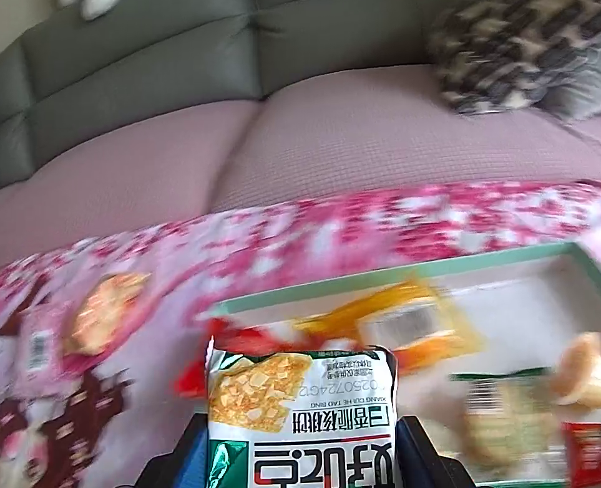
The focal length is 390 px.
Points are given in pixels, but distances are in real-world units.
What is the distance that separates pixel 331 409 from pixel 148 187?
547 mm

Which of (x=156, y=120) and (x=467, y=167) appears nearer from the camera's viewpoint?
(x=467, y=167)

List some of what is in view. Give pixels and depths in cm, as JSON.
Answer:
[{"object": "green-and-white cracker packet", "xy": [302, 435], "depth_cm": 10.0}, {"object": "green-rimmed white tray", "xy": [523, 312], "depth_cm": 24.3}]

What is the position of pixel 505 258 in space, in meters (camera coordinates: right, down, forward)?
(0.154, 0.005, 0.261)

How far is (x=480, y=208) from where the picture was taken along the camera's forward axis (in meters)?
0.34

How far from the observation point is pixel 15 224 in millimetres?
644

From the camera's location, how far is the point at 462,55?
1.635ft

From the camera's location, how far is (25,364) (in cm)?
26.7

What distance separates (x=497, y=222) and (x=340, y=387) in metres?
0.28

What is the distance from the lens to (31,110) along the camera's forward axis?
3.331 ft

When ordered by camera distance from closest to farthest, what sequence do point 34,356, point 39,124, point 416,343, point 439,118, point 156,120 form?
point 416,343, point 34,356, point 439,118, point 156,120, point 39,124

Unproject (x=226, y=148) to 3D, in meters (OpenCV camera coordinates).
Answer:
(-0.136, -0.184, 0.702)

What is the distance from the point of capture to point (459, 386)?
0.689ft

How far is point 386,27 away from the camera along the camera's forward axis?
79.5 cm

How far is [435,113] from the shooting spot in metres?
0.51

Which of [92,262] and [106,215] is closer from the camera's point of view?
[92,262]

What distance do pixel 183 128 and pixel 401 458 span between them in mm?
794

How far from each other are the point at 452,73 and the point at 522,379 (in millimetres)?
490
